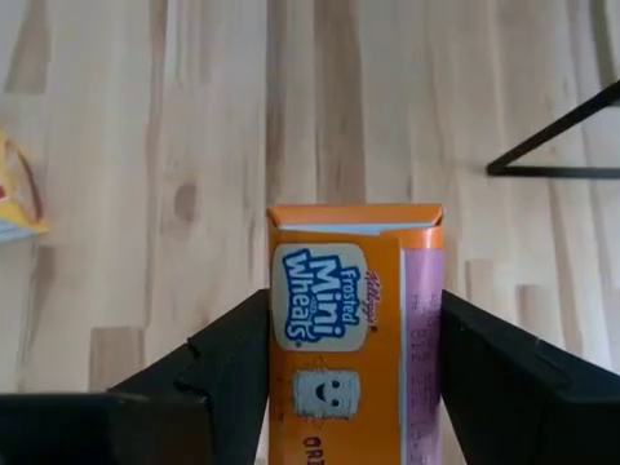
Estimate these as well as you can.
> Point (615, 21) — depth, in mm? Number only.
254
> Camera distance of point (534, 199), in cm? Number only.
39.1
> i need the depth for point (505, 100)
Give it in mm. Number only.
405
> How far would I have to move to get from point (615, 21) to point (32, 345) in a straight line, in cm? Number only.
45.8
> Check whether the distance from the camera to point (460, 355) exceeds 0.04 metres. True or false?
True.
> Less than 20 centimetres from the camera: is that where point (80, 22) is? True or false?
False.
